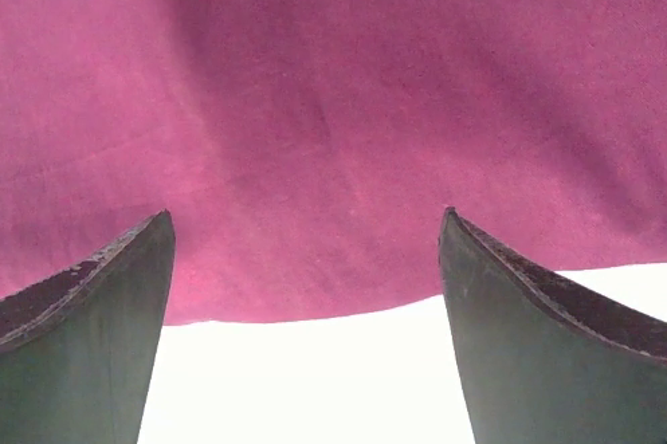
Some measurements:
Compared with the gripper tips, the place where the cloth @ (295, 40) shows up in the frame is higher.
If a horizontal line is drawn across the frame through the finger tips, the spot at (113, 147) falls above it.
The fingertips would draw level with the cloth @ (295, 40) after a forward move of 7.2cm.
